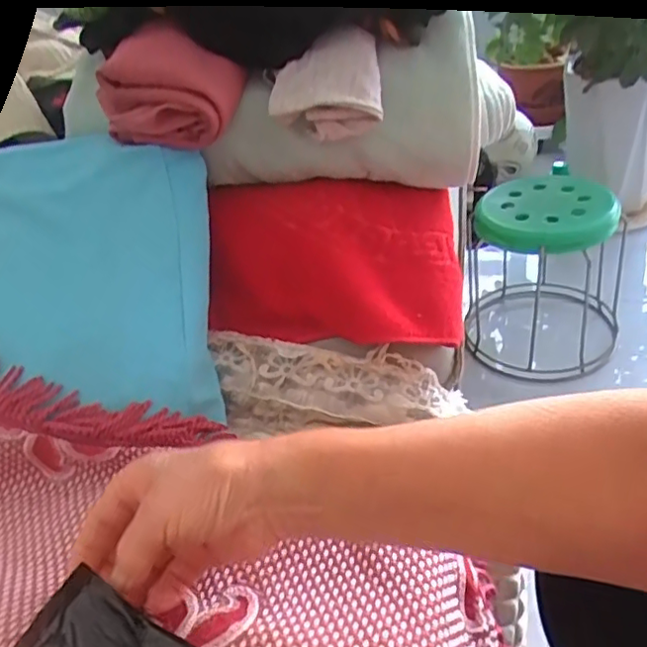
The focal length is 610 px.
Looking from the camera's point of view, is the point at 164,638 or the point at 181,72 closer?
the point at 164,638

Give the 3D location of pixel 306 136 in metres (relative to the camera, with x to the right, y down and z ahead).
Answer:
(-0.013, -0.145, 0.474)

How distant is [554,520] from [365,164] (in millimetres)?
308

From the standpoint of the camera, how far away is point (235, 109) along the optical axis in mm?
478

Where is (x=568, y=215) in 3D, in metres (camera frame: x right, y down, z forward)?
(0.390, -0.173, 0.975)

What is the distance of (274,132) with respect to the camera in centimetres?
47.4

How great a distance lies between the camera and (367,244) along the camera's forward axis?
46.7 centimetres

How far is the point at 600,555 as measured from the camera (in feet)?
0.943

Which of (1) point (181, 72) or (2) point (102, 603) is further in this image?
(1) point (181, 72)

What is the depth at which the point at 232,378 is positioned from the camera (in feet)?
1.619

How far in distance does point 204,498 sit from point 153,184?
254mm

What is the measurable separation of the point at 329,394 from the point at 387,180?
185mm

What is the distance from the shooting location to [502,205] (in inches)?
41.94

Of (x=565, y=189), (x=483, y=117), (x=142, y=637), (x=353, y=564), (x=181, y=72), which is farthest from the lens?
(x=565, y=189)

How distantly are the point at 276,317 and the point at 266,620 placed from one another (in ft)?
0.722

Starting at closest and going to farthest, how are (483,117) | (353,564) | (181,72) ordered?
(353,564), (181,72), (483,117)

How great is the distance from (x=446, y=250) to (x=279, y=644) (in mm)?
303

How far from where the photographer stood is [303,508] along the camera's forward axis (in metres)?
0.323

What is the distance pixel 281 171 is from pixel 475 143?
15.7 cm

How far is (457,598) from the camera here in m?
0.384

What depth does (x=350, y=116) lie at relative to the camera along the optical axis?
454 millimetres

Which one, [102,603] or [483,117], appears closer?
[102,603]

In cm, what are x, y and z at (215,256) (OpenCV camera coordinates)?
(-8.6, -5.3, 48.8)
